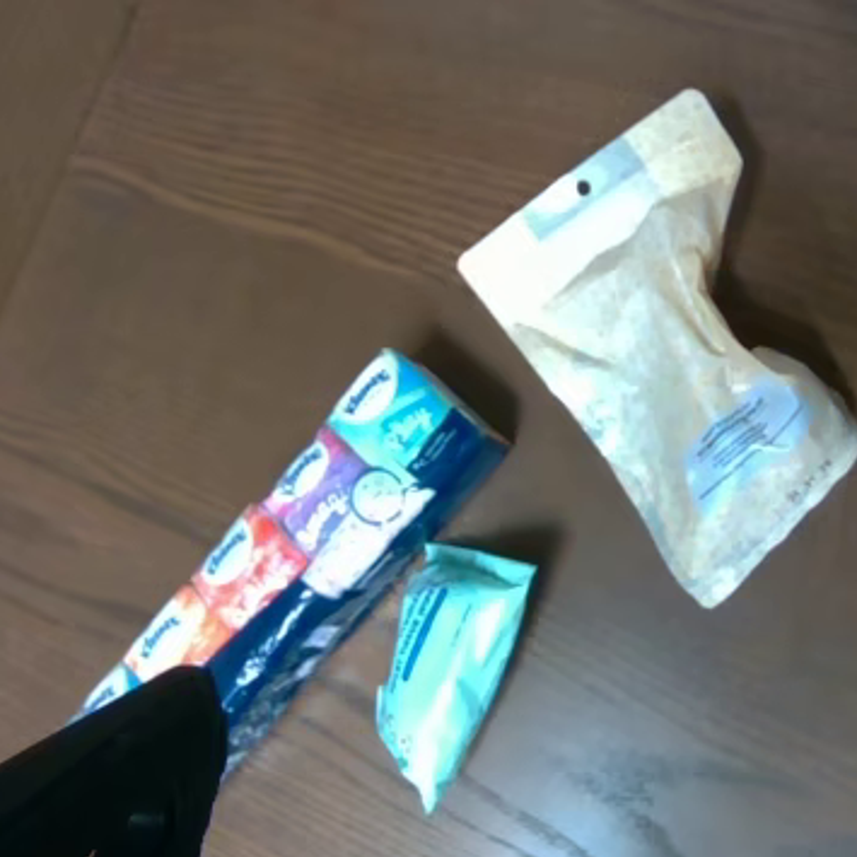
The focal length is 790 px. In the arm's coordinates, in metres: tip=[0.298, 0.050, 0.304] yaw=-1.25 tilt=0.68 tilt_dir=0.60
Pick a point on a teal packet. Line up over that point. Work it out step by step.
Teal packet: at (467, 595)
Spot straight below the gripper: (673, 618)
Error right in the picture ≈ -0.096 m
Error up in the picture ≈ 0.011 m
Picture right, in the arm's axes = (cos(yaw), sin(yaw)) = (cos(-1.25), sin(-1.25)) = (0.315, -0.949)
Picture up, in the arm's axes = (-sin(yaw), cos(yaw)) = (0.949, 0.315)
Move = error right × picture right + error up × picture up = -0.096 × (0.315, -0.949) + 0.011 × (0.949, 0.315) = (-0.020, 0.095) m
New position = tip + move = (0.298, 0.050) + (-0.020, 0.095) = (0.278, 0.145) m
Length of the move = √((-0.020)² + 0.095²) = 0.097 m
Lined up to begin with (within 0.02 m)? 0.097 ≥ 0.02, so no
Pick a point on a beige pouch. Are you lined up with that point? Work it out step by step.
Beige pouch: at (723, 433)
Spot straight below the gripper: (673, 618)
Error right in the picture ≈ 0.026 m
Error up in the picture ≈ 0.086 m
Picture right, in the arm's axes = (cos(yaw), sin(yaw)) = (cos(-1.25), sin(-1.25)) = (0.315, -0.949)
Picture up, in the arm's axes = (-sin(yaw), cos(yaw)) = (0.949, 0.315)
Move = error right × picture right + error up × picture up = 0.026 × (0.315, -0.949) + 0.086 × (0.949, 0.315) = (0.090, 0.002) m
New position = tip + move = (0.298, 0.050) + (0.090, 0.002) = (0.388, 0.052) m
Length of the move = √(0.090² + 0.002²) = 0.090 m
Lined up (within 0.02 m)? 0.090 ≥ 0.02, so no
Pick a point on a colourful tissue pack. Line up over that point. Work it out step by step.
Colourful tissue pack: at (310, 556)
Spot straight below the gripper: (673, 618)
Error right in the picture ≈ -0.173 m
Error up in the picture ≈ 0.028 m
Picture right, in the arm's axes = (cos(yaw), sin(yaw)) = (cos(-1.25), sin(-1.25)) = (0.315, -0.949)
Picture up, in the arm's axes = (-sin(yaw), cos(yaw)) = (0.949, 0.315)
Move = error right × picture right + error up × picture up = -0.173 × (0.315, -0.949) + 0.028 × (0.949, 0.315) = (-0.028, 0.173) m
New position = tip + move = (0.298, 0.050) + (-0.028, 0.173) = (0.270, 0.223) m
Length of the move = √((-0.028)² + 0.173²) = 0.175 m
Lined up to begin with (within 0.02 m)? 0.175 ≥ 0.02, so no
